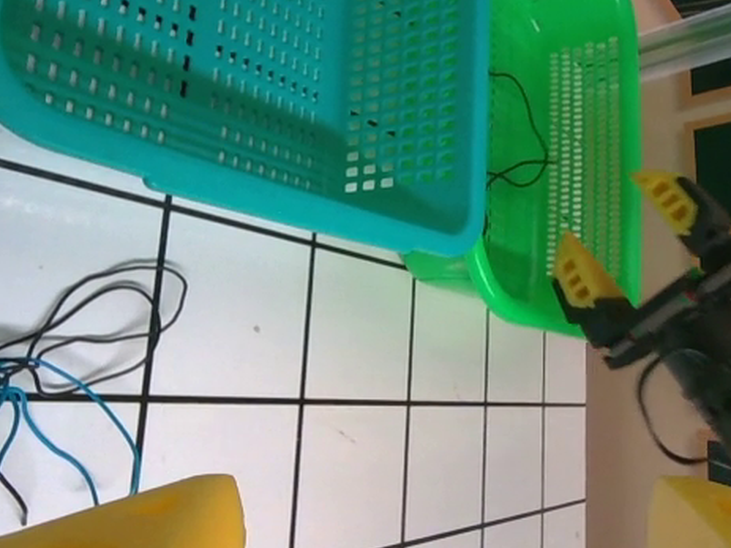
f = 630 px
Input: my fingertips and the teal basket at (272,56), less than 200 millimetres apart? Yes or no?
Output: No.
